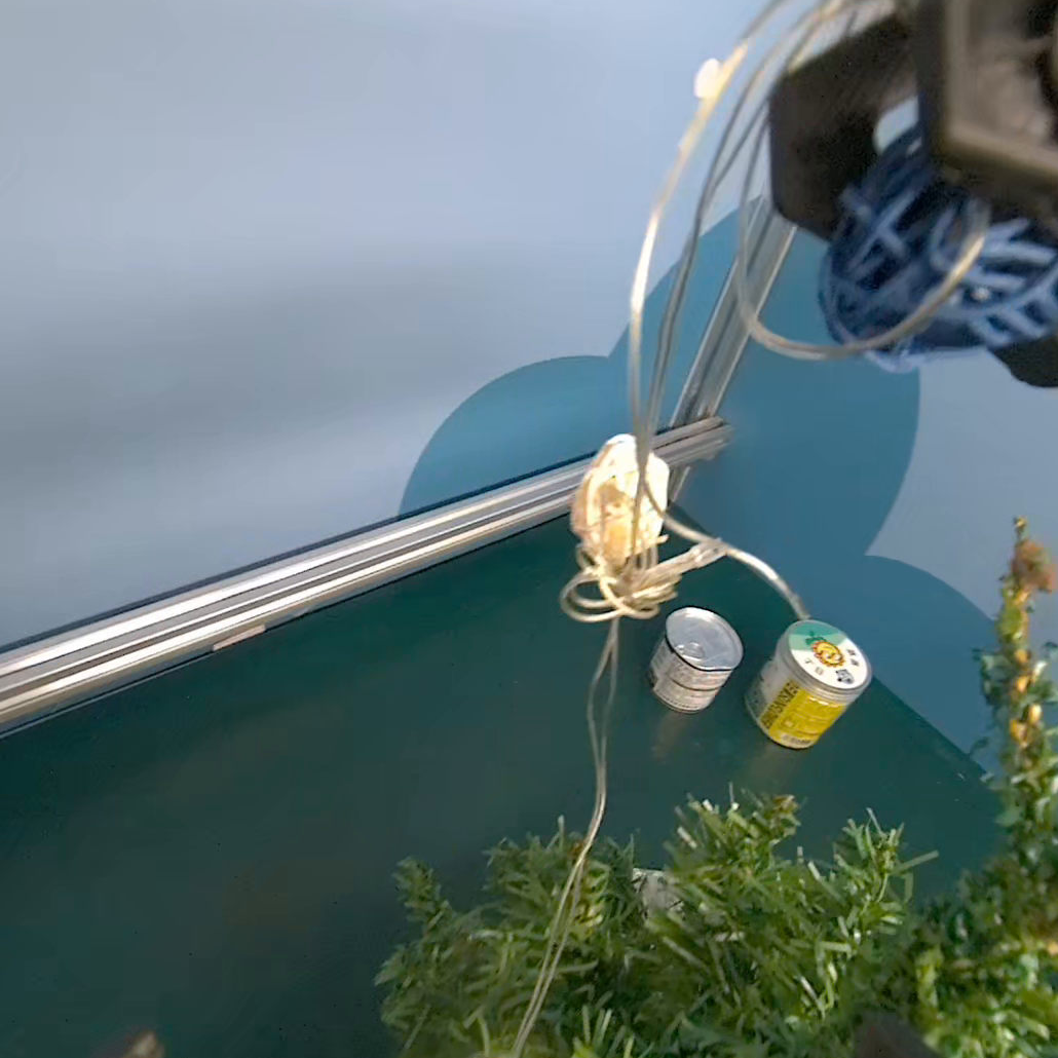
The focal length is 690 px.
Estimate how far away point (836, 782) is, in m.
0.645
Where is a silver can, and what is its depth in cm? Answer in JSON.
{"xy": [698, 650], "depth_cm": 64.0}
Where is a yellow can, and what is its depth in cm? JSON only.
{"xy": [816, 676], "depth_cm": 61.5}
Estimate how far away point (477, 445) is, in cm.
66.9
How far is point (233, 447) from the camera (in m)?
0.500
